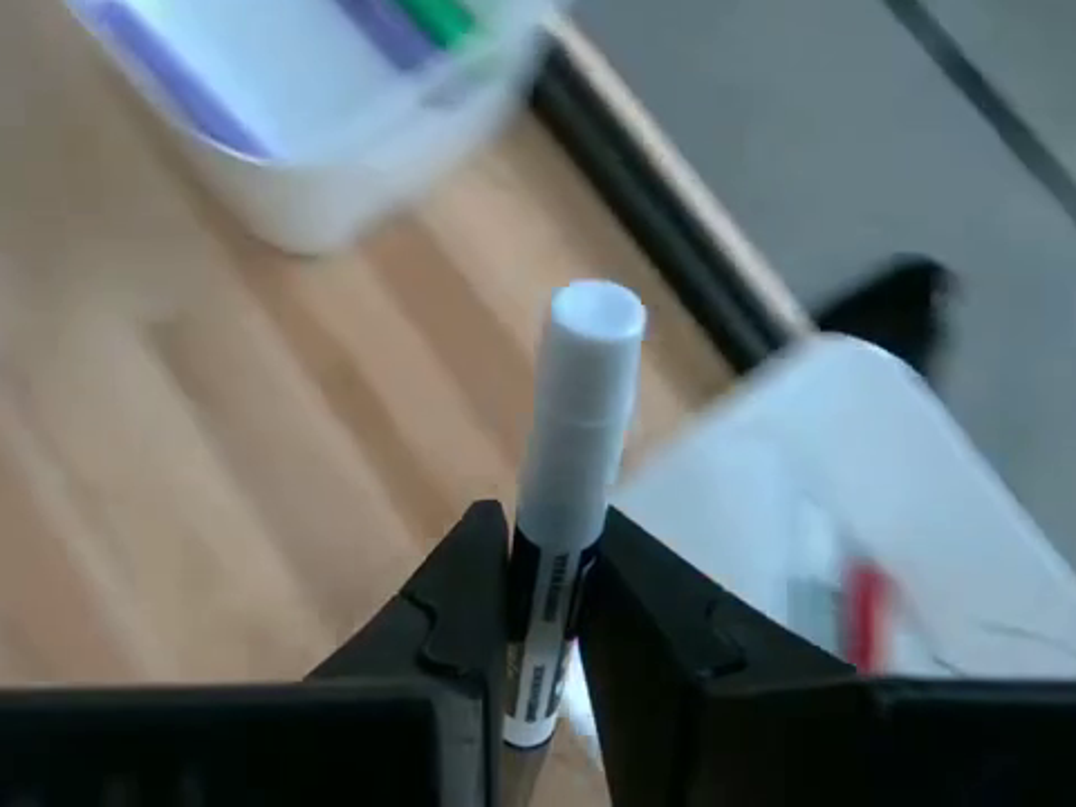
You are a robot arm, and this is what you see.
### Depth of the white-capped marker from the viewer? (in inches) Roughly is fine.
3

